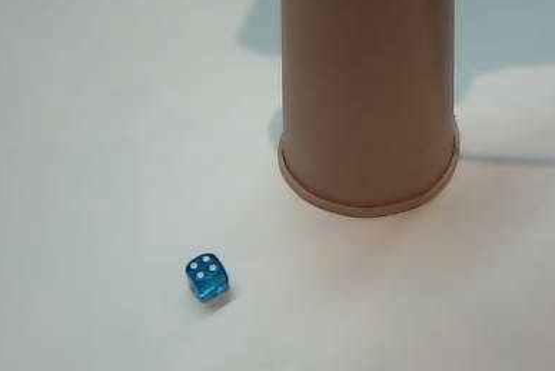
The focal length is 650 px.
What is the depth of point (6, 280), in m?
0.241
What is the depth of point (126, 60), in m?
0.325
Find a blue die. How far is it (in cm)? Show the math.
Position in the image: (208, 278)
Endpoints: (200, 254), (214, 298)
Apparent size = sqrt((214 - 200)**2 + (298 - 254)**2) = 46 px
Physical size ~ 1.6 cm
Depth = focal length * physical size / apparent size = 650 * 1.6 / 46 = 22.6 cm
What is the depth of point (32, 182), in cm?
27.4
